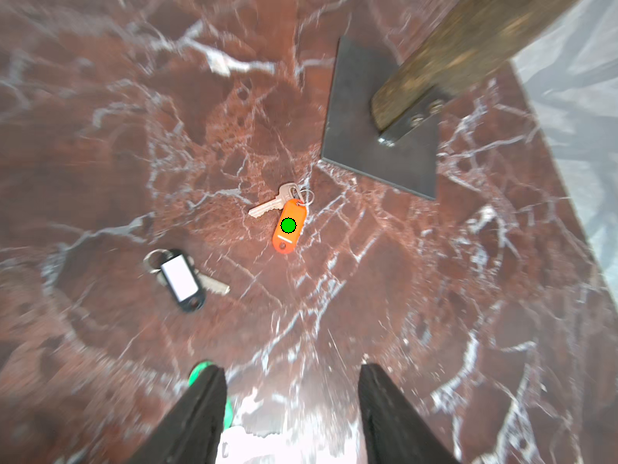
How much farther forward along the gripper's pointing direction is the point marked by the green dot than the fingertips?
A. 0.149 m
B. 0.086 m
A. 0.149 m
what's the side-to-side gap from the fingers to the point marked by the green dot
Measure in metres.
Left: 0.003 m.
